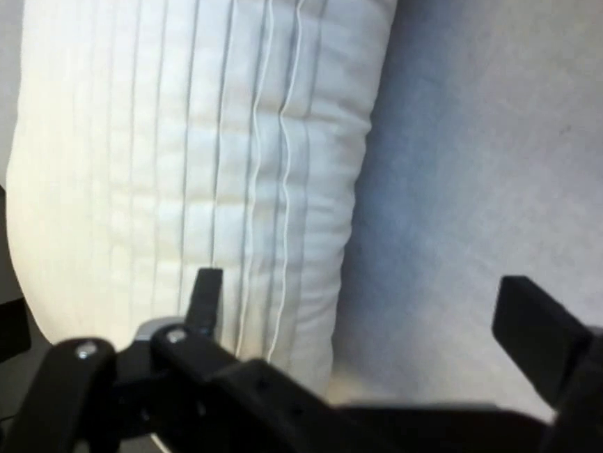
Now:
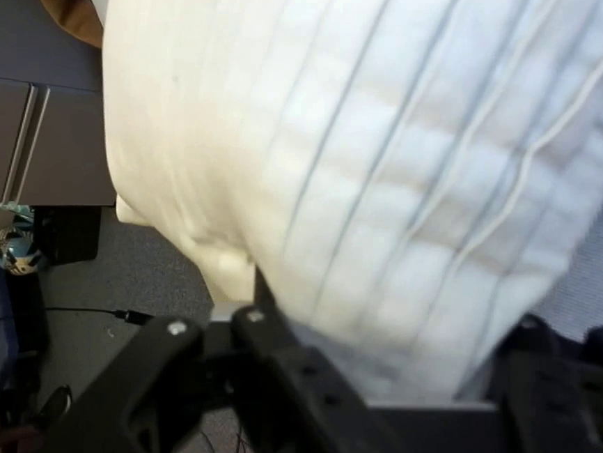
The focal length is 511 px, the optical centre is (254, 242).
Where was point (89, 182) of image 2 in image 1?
[2, 278]
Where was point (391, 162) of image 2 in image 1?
hidden
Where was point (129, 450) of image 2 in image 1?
on the gripper
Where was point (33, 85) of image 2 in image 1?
out of view
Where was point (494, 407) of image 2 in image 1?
on the gripper
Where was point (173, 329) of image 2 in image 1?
on the gripper
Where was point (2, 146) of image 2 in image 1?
out of view
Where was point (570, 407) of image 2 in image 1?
on the gripper
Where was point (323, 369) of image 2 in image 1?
on the gripper
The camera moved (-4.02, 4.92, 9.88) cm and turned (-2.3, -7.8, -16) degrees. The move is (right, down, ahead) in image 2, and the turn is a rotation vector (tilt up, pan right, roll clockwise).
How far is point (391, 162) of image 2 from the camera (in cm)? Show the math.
In image 1: hidden, so can't triangulate
Estimated depth ≈ 11.8 cm
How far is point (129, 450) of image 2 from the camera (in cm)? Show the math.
In image 1: it moves with the camera, so can't triangulate
Estimated depth ≈ 8.4 cm
